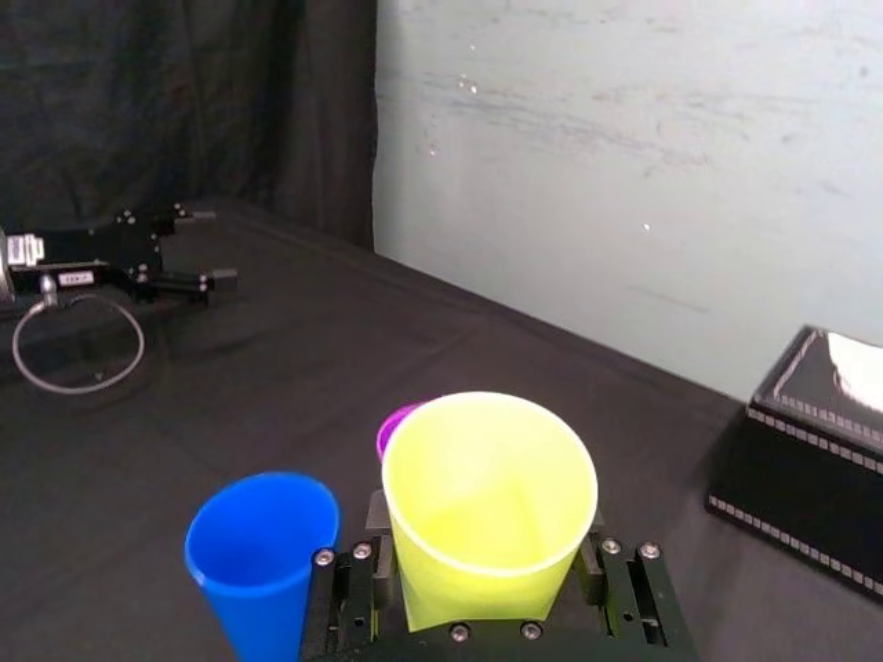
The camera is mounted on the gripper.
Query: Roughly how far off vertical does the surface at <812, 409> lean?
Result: 89°
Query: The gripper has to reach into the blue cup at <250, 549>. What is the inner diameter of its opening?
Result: 6.0 cm
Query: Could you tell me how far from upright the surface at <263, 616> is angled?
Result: 7°
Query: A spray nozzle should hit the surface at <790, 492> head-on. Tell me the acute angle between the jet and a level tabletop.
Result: 2°
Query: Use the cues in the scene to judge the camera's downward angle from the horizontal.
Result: 30°
